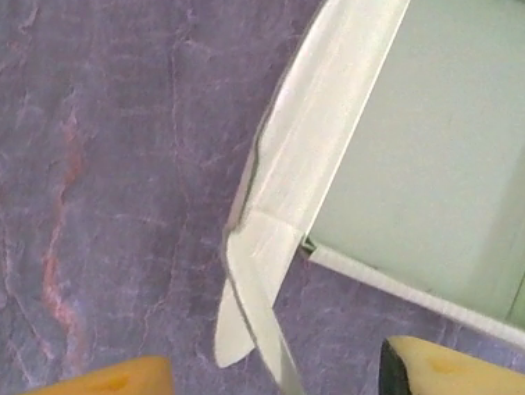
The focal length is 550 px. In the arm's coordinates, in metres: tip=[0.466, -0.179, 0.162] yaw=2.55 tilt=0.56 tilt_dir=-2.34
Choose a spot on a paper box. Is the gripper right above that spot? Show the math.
Paper box: at (456, 128)
Going straight down, the gripper lands at: (242, 277)
Gap right in the picture: about 0.098 m
Gap up in the picture: about 0.064 m
Picture right, in the arm's axes = (cos(yaw), sin(yaw)) = (cos(2.55), sin(2.55)) = (-0.830, 0.558)
Picture up, in the arm's axes = (-sin(yaw), cos(yaw)) = (-0.558, -0.830)
Move = gap right * picture right + gap up * picture up = 0.098 * (-0.830, 0.558) + 0.064 * (-0.558, -0.830) = (-0.117, 0.002) m
Goal = tip + move = (0.466, -0.179) + (-0.117, 0.002) = (0.349, -0.177) m
Distance to move = sqrt((-0.117)^2 + 0.002^2) = 0.117 m
Lined up (within 0.02 m)? 0.117 >= 0.02, so no
